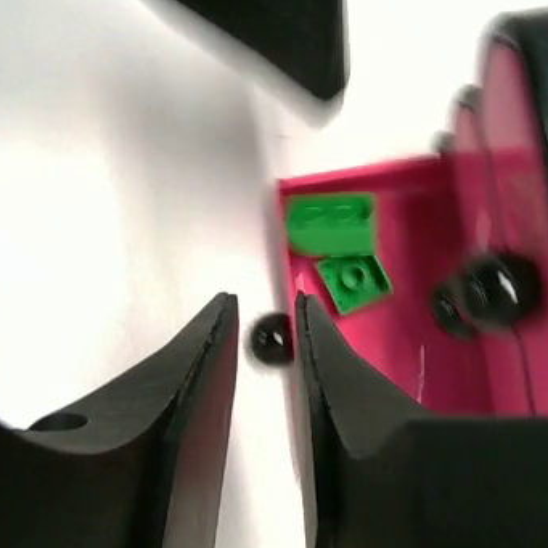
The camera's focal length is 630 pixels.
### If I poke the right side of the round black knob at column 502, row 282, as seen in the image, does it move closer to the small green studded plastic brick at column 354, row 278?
yes

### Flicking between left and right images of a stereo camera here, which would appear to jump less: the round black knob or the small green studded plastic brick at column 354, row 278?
the small green studded plastic brick

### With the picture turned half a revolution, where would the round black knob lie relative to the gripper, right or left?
left

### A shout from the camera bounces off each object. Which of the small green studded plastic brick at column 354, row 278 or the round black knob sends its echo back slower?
the small green studded plastic brick

